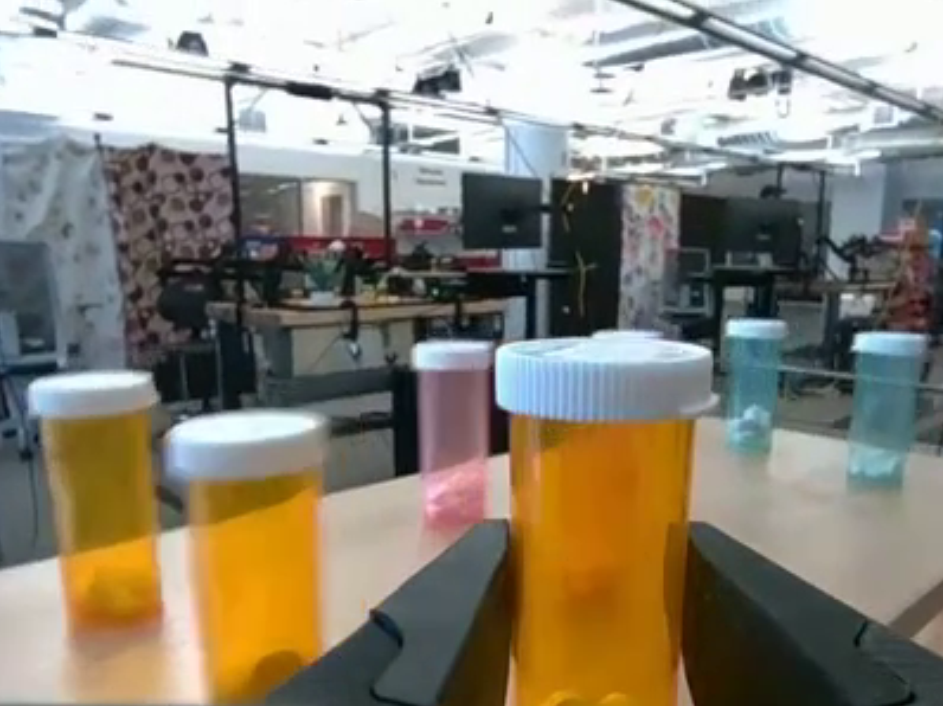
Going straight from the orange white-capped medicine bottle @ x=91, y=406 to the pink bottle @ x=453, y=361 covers 11.0 centimeters.
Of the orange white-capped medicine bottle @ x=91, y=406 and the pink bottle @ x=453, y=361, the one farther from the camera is the pink bottle.
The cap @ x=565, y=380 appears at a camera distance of 8.8 centimeters.
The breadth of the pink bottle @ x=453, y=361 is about 2.2 centimeters.
